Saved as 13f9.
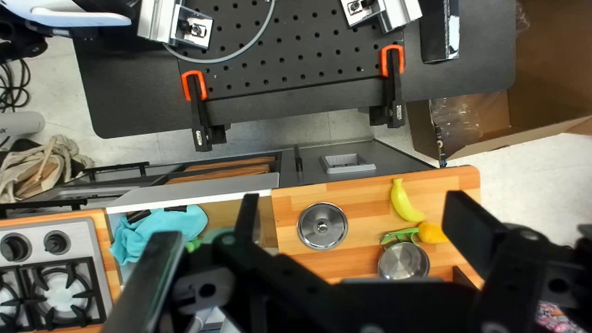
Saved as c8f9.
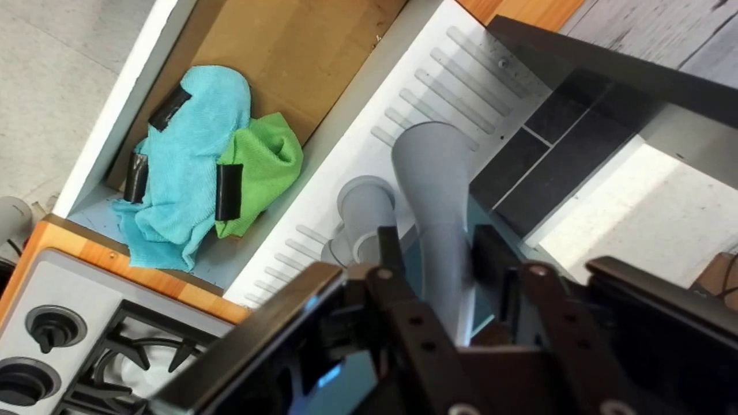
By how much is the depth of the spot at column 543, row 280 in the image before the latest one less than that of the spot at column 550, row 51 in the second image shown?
144 mm.
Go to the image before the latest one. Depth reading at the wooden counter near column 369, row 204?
613 mm.
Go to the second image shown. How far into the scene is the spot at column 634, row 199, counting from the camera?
1064 mm.
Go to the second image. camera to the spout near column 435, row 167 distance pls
187 mm.
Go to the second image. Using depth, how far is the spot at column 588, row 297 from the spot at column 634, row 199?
1121 mm.
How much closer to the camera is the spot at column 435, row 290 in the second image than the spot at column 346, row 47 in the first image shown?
280 mm.
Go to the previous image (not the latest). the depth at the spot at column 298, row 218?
628 mm.
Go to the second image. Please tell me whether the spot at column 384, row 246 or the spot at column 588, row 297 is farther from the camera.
The spot at column 384, row 246.
